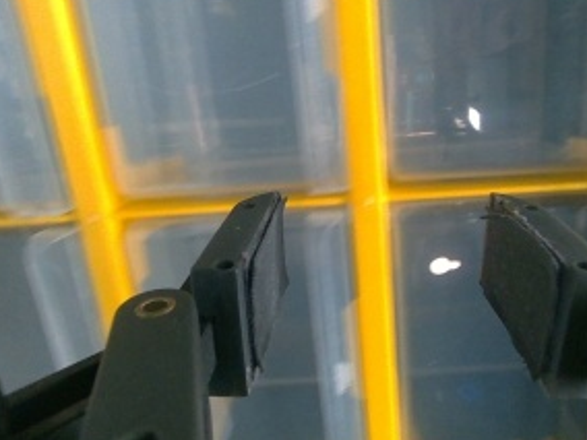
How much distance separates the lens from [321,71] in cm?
14.2

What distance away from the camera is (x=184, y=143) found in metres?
0.16

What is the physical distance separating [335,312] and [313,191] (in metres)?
0.05

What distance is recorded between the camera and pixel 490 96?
5.56 inches

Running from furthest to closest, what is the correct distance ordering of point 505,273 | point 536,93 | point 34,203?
point 34,203, point 536,93, point 505,273

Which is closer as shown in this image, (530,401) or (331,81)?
(331,81)

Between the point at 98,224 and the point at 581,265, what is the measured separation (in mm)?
150

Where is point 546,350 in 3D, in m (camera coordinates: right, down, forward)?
(0.045, 0.023, 0.075)

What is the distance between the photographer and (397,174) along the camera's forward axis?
0.15 metres

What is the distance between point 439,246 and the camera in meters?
0.16

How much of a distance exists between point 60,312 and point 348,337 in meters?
0.10

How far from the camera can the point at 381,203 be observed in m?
0.15

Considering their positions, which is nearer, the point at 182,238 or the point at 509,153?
the point at 509,153

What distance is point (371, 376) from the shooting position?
0.546ft

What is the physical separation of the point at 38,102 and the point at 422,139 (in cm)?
12.6

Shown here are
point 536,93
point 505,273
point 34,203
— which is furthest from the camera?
point 34,203

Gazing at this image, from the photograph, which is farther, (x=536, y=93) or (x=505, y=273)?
(x=536, y=93)

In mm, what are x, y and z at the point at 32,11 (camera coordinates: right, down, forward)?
(-79, -64, 147)

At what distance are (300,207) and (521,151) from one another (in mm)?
78

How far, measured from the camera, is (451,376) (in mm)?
170

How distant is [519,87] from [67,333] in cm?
18.1

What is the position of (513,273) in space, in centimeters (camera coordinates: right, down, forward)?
(4.5, 1.1, 8.6)

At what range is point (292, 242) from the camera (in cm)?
16.0
